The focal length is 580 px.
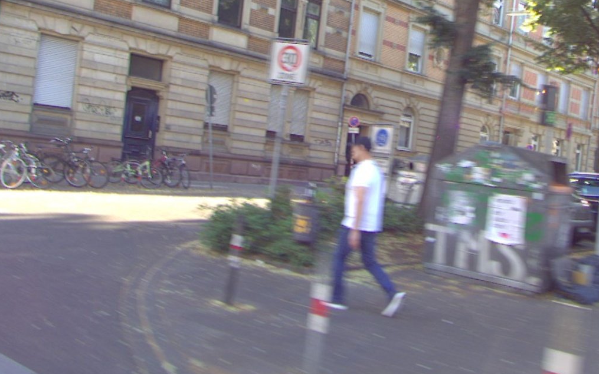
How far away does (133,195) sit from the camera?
14575 millimetres

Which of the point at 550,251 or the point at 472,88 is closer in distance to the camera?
the point at 550,251

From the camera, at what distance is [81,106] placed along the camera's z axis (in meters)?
18.6

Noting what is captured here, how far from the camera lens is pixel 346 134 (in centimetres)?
2518

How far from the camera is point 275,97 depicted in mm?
23128

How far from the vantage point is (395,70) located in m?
26.6

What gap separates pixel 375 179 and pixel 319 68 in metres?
18.8

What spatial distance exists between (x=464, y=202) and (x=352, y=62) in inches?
721

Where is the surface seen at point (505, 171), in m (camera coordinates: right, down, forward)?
(2.59, -0.19, 7.11)

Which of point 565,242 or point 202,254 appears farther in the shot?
point 202,254

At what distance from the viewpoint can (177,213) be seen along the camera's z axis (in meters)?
12.1

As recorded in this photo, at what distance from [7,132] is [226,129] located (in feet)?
23.7

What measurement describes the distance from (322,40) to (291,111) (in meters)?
3.15

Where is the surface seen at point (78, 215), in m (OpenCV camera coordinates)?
(-3.79, 0.46, 10.53)

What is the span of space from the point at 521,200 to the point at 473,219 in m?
0.67

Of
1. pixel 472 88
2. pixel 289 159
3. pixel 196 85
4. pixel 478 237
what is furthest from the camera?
pixel 289 159

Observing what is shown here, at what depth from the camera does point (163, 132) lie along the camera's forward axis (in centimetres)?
2033

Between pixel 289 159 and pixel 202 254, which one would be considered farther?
pixel 289 159

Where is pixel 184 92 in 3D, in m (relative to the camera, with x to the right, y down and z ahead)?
(-3.93, -3.16, 20.55)

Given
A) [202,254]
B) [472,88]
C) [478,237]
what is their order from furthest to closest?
1. [472,88]
2. [202,254]
3. [478,237]

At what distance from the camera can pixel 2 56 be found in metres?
17.2

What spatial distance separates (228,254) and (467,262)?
3198 millimetres

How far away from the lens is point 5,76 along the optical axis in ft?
56.7
